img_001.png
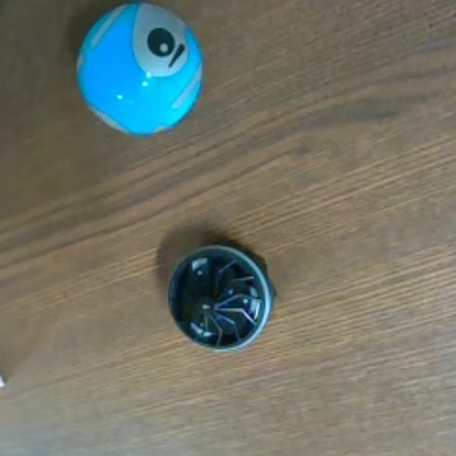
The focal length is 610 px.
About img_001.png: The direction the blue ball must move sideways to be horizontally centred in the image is right.
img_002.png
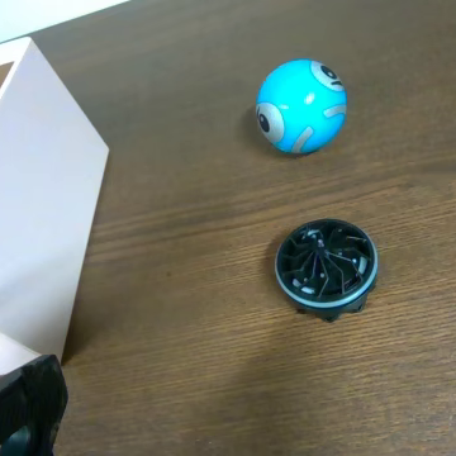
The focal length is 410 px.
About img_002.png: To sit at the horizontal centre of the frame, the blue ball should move left.
